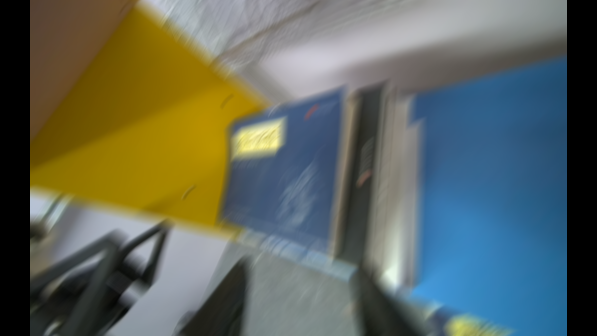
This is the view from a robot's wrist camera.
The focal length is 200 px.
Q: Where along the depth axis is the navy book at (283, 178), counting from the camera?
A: The camera is 8.0 in from the navy book at (283, 178).
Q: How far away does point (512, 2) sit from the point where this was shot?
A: Somewhere near 8.6 in.
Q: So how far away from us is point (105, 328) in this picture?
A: Estimated at 8.2 in.
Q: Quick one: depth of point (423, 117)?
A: Somewhere near 8.6 in.
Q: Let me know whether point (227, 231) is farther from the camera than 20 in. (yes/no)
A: no
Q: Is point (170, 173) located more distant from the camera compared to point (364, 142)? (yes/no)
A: yes
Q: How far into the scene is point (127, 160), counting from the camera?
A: Around 8.3 in.
